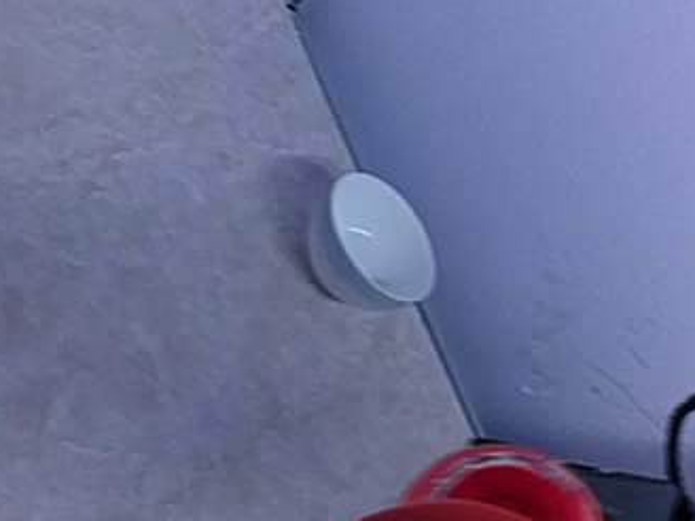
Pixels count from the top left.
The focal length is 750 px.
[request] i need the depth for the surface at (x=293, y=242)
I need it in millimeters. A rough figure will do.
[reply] 626 millimetres.
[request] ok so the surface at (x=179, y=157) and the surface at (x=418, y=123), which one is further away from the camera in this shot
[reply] The surface at (x=418, y=123).
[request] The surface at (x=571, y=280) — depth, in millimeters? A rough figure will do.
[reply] 704 millimetres.
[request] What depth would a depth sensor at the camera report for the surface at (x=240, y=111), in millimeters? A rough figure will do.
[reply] 654 millimetres.
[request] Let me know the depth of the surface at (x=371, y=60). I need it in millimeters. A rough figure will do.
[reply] 827 millimetres.
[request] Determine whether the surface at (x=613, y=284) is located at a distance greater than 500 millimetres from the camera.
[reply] Yes.
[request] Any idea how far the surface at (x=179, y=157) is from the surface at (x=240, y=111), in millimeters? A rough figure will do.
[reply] 105 millimetres.
